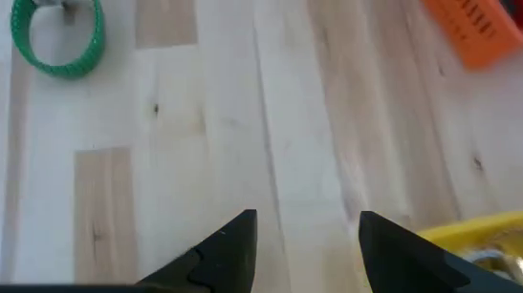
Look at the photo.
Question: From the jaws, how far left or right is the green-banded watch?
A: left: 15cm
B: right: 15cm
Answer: A

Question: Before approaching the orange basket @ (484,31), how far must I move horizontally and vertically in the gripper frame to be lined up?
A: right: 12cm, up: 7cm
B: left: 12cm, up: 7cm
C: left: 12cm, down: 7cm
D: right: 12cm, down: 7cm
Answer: A

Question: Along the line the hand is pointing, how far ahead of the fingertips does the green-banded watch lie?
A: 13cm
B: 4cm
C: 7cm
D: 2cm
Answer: A

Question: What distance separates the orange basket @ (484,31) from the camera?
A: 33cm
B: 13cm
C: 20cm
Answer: C

